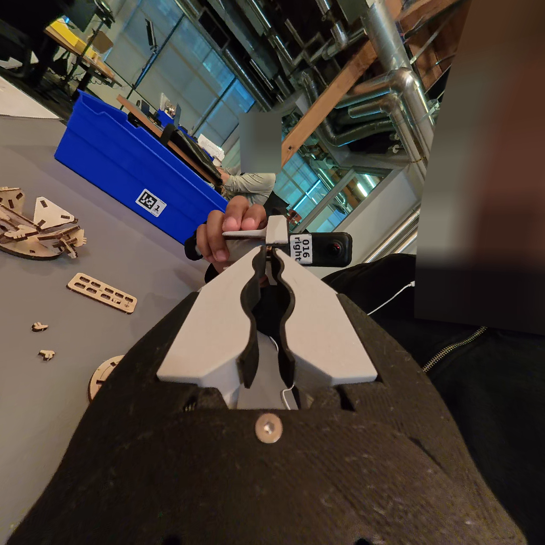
What depth would a depth sensor at the camera report for the slotted wooden strip at column 101, row 296?
a: 0.05 m
b: 0.10 m
c: 0.03 m
d: 0.21 m
=> d
What's the depth to the part-built wooden model at column 35, row 230?
a: 0.17 m
b: 0.31 m
=> a
which is nearer, the spot at column 300, row 21 or the blue bin at column 127, row 165
a: the spot at column 300, row 21
b: the blue bin at column 127, row 165
=> b
Can you tell if the spot at column 353, row 46 is closer to the camera than the spot at column 42, row 193?
a: Yes
b: No
=> b
Distance of the spot at column 276, row 227 from the lens?
a: 0.65 m
b: 0.18 m
c: 0.09 m
d: 0.34 m
=> b
How far is it from the blue bin at column 127, row 165 over to the spot at column 390, row 228?
a: 3.52 m
b: 2.48 m
=> a
closer one? the spot at column 390, row 228 / the spot at column 48, row 236
a: the spot at column 48, row 236
b: the spot at column 390, row 228
=> a
